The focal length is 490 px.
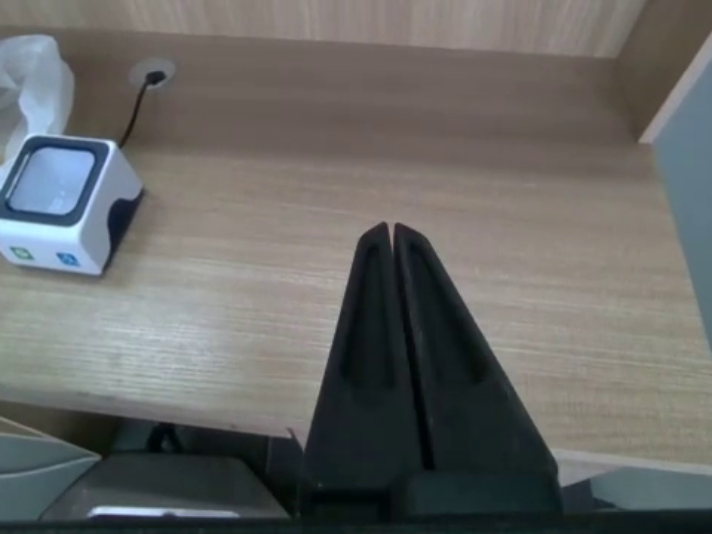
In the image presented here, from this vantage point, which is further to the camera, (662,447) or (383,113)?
(383,113)

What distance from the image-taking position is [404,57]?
61.6 centimetres

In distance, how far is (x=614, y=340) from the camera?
1.391 ft

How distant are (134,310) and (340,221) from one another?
20.9 centimetres

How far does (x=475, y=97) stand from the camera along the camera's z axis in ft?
1.900

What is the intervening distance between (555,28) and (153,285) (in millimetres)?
544

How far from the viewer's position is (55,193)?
0.424 meters

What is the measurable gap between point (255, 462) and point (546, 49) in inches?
36.37

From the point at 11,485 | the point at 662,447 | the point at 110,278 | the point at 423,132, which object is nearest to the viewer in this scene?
the point at 662,447

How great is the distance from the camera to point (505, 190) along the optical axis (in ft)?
1.661

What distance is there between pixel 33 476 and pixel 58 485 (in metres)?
0.063

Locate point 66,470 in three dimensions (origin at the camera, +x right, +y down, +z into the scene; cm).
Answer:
(-62.6, 44.1, 103.5)

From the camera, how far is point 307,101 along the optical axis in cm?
57.3

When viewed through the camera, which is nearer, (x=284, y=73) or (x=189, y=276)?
(x=189, y=276)

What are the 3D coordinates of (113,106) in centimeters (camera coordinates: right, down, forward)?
(-28.9, -19.2, 57.2)

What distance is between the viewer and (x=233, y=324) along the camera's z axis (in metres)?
0.427

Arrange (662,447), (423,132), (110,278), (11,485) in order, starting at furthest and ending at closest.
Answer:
(11,485) → (423,132) → (110,278) → (662,447)

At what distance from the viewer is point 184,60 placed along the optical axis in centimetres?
61.5

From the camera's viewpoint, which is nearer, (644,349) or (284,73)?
(644,349)

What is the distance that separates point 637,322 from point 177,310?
41.0cm

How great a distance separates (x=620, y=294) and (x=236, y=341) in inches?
13.73

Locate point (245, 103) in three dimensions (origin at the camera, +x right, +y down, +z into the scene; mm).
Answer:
(-130, -194, 572)

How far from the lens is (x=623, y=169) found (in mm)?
522
